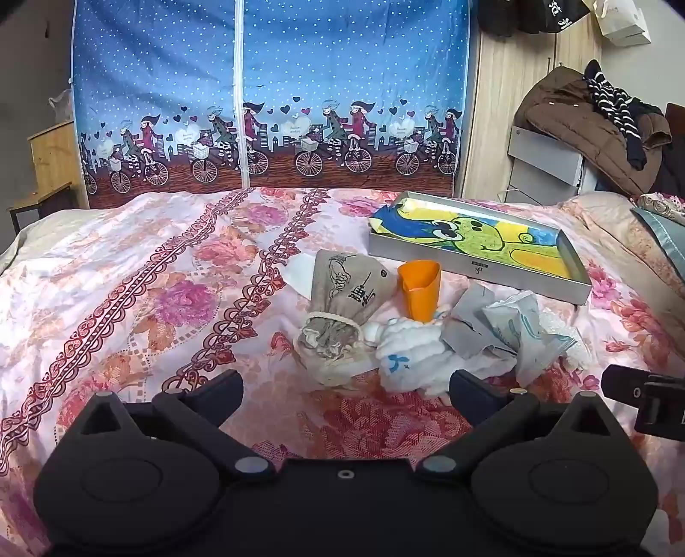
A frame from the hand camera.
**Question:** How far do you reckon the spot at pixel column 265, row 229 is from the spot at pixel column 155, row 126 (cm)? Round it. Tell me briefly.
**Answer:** Approximately 84 cm.

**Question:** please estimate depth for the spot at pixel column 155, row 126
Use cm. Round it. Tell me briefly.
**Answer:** Looks like 91 cm.

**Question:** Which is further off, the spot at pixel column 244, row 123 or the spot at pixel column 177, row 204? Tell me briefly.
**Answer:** The spot at pixel column 244, row 123.

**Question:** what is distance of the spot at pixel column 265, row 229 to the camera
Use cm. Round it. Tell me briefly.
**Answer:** Looks like 54 cm.

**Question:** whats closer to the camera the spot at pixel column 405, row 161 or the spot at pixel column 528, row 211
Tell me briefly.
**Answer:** The spot at pixel column 528, row 211 is nearer.

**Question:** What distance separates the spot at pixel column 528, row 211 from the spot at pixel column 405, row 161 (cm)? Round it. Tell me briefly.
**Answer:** About 61 cm apart.

